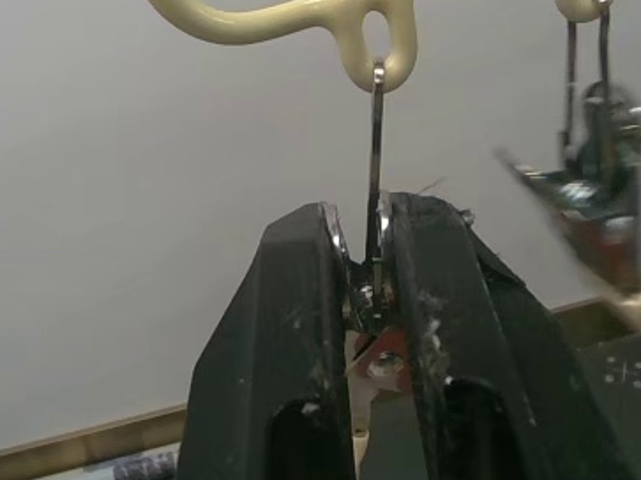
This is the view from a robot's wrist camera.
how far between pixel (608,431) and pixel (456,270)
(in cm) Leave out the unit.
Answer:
2.2
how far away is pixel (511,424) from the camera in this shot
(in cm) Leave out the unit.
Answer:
6.3
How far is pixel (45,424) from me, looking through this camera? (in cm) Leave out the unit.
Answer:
80.0
